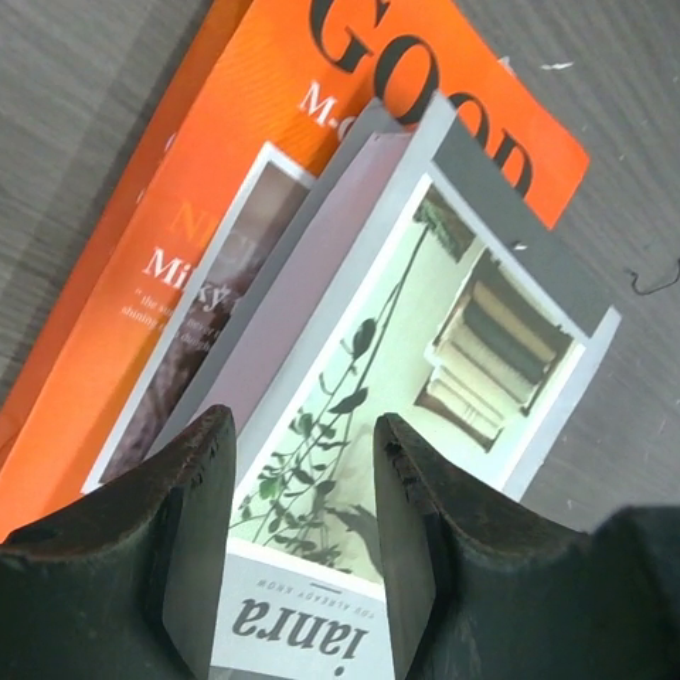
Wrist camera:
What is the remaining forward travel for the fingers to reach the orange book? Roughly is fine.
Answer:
12 centimetres.
